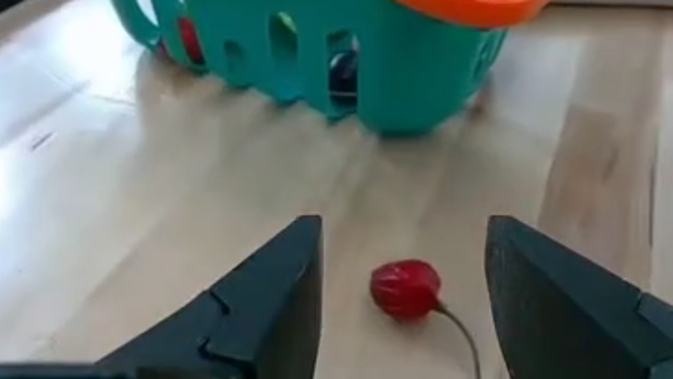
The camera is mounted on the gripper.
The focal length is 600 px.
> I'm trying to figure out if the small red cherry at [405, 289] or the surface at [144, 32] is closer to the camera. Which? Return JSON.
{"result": "small red cherry at [405, 289]"}
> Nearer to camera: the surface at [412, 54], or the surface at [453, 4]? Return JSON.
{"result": "surface at [453, 4]"}
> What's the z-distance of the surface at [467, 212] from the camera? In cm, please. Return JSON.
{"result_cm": 24.1}
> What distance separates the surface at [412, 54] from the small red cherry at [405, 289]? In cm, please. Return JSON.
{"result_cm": 9.0}
